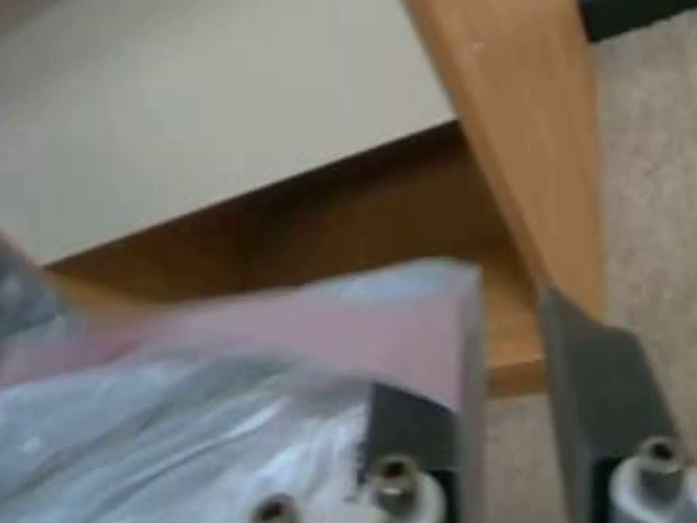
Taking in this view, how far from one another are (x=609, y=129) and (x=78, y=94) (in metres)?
0.504

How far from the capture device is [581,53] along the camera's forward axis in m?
0.639

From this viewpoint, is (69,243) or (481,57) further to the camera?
(69,243)

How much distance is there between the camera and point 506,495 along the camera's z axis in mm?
549

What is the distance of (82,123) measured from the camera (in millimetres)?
435

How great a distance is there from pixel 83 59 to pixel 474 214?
0.357m

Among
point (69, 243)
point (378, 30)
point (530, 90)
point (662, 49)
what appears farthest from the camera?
point (662, 49)

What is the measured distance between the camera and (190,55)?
377 millimetres

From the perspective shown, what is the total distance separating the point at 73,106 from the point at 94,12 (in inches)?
2.75

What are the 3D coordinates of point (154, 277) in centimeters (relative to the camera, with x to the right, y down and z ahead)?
(-17.7, 1.1, 64.4)

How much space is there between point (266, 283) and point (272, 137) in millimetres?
340

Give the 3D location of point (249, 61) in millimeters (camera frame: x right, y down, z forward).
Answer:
(-52, -83, 370)

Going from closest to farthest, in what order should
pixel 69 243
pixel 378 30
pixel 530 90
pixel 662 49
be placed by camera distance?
pixel 378 30 → pixel 530 90 → pixel 69 243 → pixel 662 49

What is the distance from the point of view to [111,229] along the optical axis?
0.513 m

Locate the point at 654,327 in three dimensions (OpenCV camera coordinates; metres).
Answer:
(0.272, 0.044, 0.539)

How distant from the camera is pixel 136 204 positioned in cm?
48.5

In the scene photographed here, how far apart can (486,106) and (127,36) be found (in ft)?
0.654

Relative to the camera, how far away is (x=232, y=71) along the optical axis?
37.7 cm

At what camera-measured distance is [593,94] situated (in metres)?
0.678

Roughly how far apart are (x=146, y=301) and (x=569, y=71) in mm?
422

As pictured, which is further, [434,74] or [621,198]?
[621,198]

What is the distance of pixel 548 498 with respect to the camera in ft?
1.717

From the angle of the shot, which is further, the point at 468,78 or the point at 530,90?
the point at 530,90
